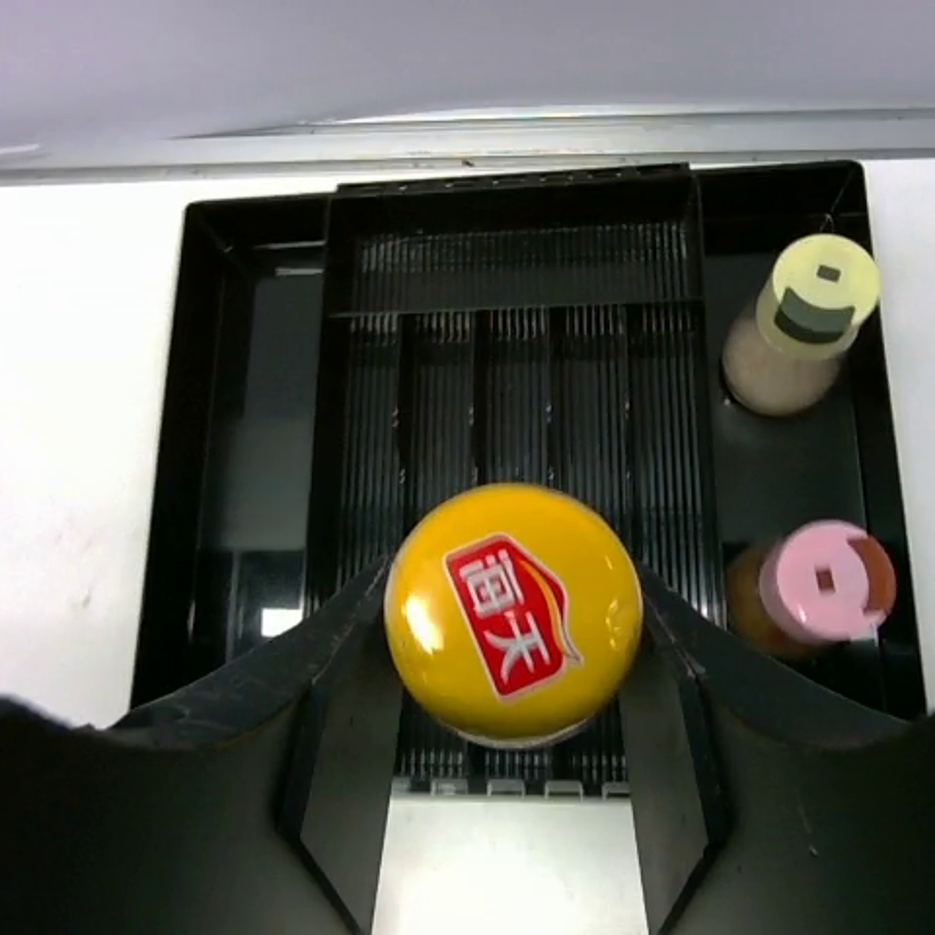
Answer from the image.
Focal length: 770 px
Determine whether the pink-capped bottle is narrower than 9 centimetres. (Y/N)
Y.
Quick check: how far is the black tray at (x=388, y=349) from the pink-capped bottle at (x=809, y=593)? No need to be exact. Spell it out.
Twenty-seven centimetres.
